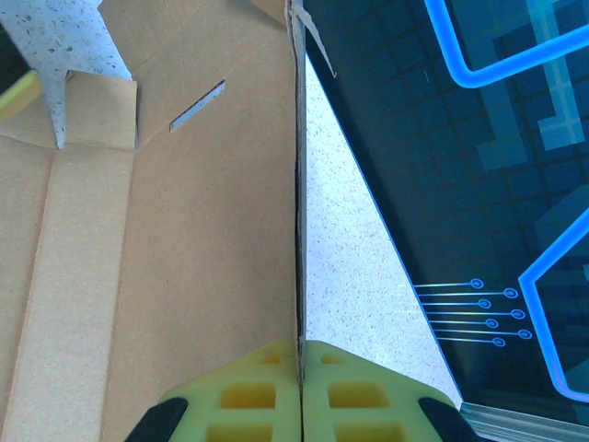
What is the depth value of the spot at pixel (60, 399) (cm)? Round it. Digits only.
21
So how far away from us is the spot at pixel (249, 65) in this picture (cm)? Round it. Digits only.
16
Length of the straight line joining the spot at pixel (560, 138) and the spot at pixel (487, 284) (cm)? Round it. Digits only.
22
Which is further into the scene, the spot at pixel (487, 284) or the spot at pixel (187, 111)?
spot at pixel (487, 284)
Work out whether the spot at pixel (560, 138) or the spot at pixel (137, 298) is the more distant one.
spot at pixel (560, 138)
